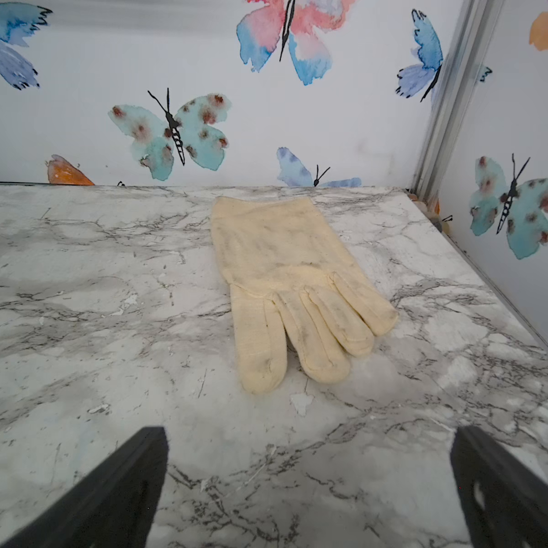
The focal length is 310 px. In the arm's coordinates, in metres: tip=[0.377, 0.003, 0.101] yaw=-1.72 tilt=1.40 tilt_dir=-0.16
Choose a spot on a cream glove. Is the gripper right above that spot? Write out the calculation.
Cream glove: at (288, 284)
Spot straight below the gripper: (288, 545)
Error right in the picture ≈ -0.008 m
Error up in the picture ≈ 0.163 m
Picture right, in the arm's axes = (cos(yaw), sin(yaw)) = (cos(-1.72), sin(-1.72)) = (-0.149, -0.989)
Picture up, in the arm's axes = (-sin(yaw), cos(yaw)) = (0.989, -0.149)
Move = error right · picture right + error up · picture up = -0.008 · (-0.149, -0.989) + 0.163 · (0.989, -0.149) = (0.162, -0.016) m
Target = tip + move = (0.377, 0.003) + (0.162, -0.016) = (0.539, -0.013) m
Distance to move = √(0.162² + (-0.016)²) = 0.163 m
Lined up (within 0.02 m)? 0.163 ≥ 0.02, so no
